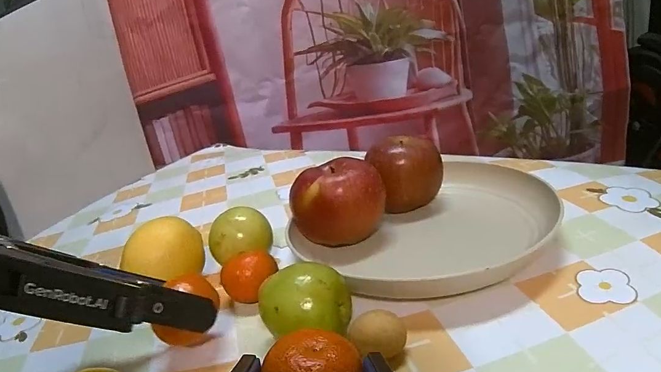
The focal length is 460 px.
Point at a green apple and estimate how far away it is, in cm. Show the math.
Pixel: (307, 293)
Endpoints: (259, 301), (350, 296)
Size in the image = sqrt((350 - 259)^2 + (301 - 296)^2) = 91 px
Actual size: about 4.7 cm
Depth = focal length * actual size / size in the image = 460 * 4.7 / 91 = 23.8 cm
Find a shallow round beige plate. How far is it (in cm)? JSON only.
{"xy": [488, 221], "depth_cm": 31.8}
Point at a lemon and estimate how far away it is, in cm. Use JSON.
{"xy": [164, 249], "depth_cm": 29.5}
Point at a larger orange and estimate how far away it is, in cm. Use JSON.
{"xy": [310, 371], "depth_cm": 13.0}
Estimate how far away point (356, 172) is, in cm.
30.6
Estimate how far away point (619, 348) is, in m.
0.184
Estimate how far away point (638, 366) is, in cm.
17.0
